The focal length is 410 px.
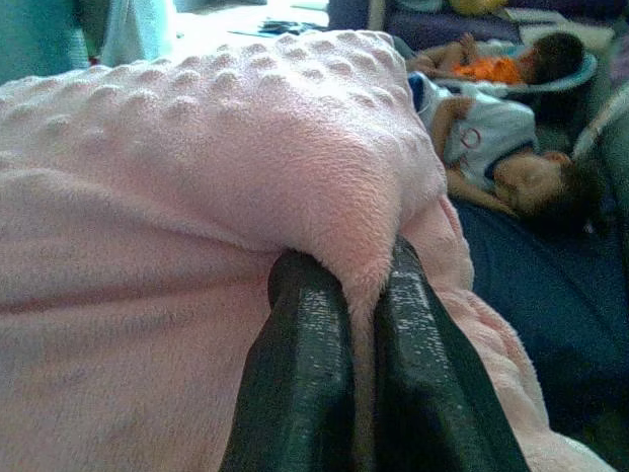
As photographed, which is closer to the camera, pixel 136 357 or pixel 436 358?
pixel 436 358

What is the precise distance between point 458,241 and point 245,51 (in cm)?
9.9

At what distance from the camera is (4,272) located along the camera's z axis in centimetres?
9.4

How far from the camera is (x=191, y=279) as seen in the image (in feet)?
0.33

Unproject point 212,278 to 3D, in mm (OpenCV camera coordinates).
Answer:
(-25, 10, 101)

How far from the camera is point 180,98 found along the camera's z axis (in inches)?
4.44

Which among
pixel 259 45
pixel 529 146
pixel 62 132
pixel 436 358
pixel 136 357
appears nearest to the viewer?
pixel 436 358

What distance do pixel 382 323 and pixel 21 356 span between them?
0.08 meters

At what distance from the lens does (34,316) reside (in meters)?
0.09

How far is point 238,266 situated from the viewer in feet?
0.33

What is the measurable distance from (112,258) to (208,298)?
0.02m

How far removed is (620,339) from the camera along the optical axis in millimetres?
661

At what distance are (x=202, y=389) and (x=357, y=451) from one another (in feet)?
0.14

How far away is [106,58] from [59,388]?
669 millimetres

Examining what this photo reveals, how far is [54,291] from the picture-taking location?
0.10 m

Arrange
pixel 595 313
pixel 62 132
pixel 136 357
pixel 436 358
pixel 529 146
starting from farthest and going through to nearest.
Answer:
pixel 529 146
pixel 595 313
pixel 62 132
pixel 136 357
pixel 436 358

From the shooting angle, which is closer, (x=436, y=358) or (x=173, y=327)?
(x=436, y=358)

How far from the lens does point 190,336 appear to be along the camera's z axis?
0.10 meters

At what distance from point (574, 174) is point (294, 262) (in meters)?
0.91

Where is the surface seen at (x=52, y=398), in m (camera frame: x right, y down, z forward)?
(-0.056, 0.035, 0.088)

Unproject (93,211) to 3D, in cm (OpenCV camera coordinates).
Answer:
(-5.3, -0.6, 9.9)

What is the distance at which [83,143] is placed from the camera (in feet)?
0.36

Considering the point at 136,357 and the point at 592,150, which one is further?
the point at 592,150
